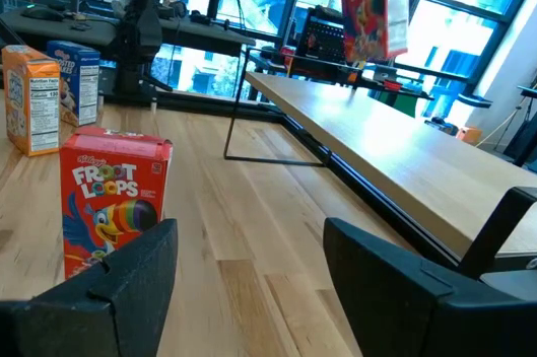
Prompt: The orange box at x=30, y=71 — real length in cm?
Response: Taking its longest dimension, the orange box at x=30, y=71 measures about 13.5cm.

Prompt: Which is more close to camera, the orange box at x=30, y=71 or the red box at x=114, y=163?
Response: Measured from the camera, the closer of the orange box at x=30, y=71 and the red box at x=114, y=163 is the red box.

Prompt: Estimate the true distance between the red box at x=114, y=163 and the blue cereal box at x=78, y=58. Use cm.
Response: The estimated distance from the blue cereal box at x=78, y=58 to the red box at x=114, y=163 is 35.3cm.

